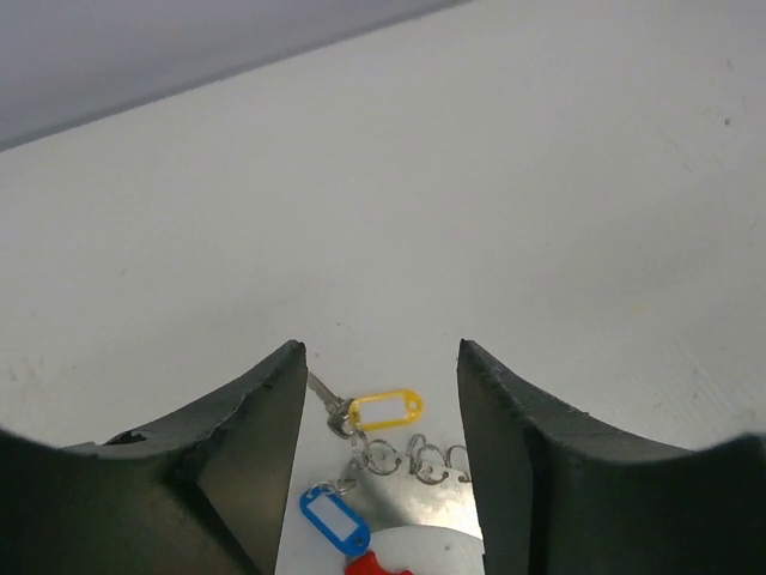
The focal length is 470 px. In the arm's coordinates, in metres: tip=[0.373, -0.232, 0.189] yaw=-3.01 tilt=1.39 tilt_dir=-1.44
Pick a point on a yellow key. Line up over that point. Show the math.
Yellow key: pixel (395, 407)
Where the gripper would land: (386, 451)
Error right in the image: about 0.006 m
Error up in the image: about 0.027 m
Image right, in the arm's axes = (cos(yaw), sin(yaw)) = (cos(-3.01), sin(-3.01)) = (-0.991, -0.131)
Image up, in the arm's axes = (-sin(yaw), cos(yaw)) = (0.131, -0.991)
Move = error right * image right + error up * image up = 0.006 * (-0.991, -0.131) + 0.027 * (0.131, -0.991) = (-0.002, -0.028) m
Target = tip + move = (0.373, -0.232) + (-0.002, -0.028) = (0.371, -0.260) m
Distance to move = sqrt((-0.002)^2 + (-0.028)^2) = 0.028 m
Lined up already (within 0.02 m)? 0.028 >= 0.02, so no
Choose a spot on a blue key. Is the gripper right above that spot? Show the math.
Blue key: pixel (323, 508)
Where the gripper would land: (386, 451)
Error right in the image: about -0.037 m
Error up in the image: about -0.034 m
Image right, in the arm's axes = (cos(yaw), sin(yaw)) = (cos(-3.01), sin(-3.01)) = (-0.991, -0.131)
Image up, in the arm's axes = (-sin(yaw), cos(yaw)) = (0.131, -0.991)
Move = error right * image right + error up * image up = -0.037 * (-0.991, -0.131) + (-0.034) * (0.131, -0.991) = (0.032, 0.039) m
Target = tip + move = (0.373, -0.232) + (0.032, 0.039) = (0.405, -0.193) m
Distance to move = sqrt(0.032^2 + 0.039^2) = 0.050 m
Lined up (within 0.02 m)? 0.050 >= 0.02, so no
